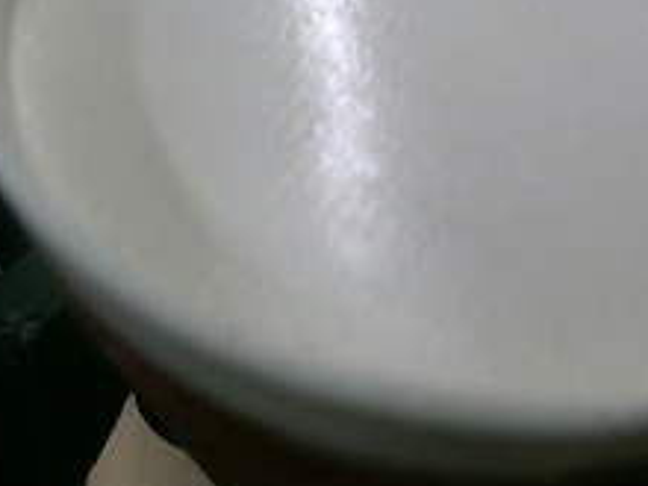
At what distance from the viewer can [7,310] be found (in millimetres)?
70

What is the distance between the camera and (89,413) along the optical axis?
0.256 feet

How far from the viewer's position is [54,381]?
71 mm

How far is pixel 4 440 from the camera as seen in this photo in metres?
0.071

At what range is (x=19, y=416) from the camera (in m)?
0.070
